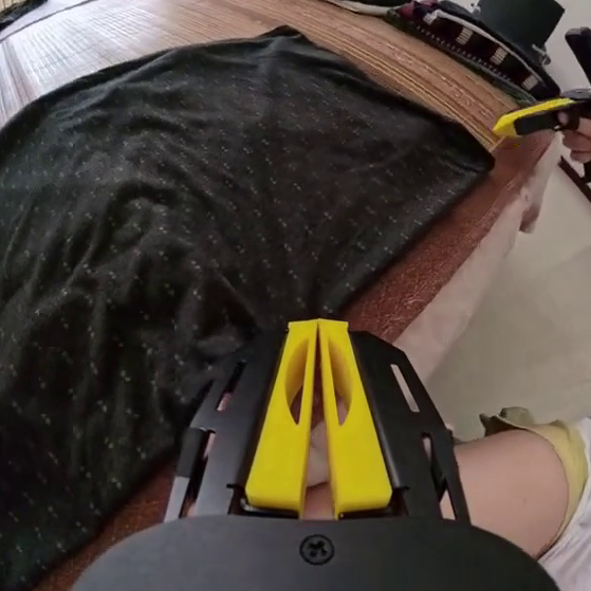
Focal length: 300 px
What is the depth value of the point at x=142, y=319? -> The point at x=142, y=319 sits about 230 mm away.
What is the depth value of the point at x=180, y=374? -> The point at x=180, y=374 sits about 211 mm away.
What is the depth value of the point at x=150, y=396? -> The point at x=150, y=396 sits about 200 mm away.
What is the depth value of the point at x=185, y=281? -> The point at x=185, y=281 sits about 253 mm away.
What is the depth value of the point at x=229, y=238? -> The point at x=229, y=238 sits about 281 mm away.
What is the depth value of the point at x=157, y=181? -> The point at x=157, y=181 sits about 297 mm away.
